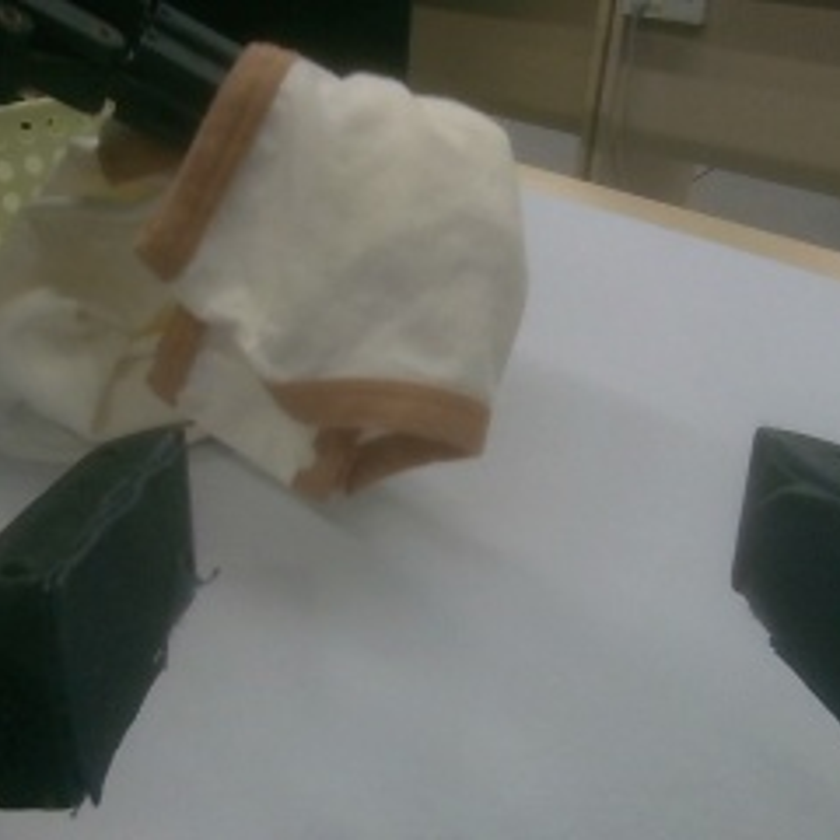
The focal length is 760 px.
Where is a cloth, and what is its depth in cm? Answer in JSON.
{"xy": [320, 334], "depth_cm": 19.2}
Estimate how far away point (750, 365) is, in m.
0.326
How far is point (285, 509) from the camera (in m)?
0.249
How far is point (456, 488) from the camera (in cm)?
25.9
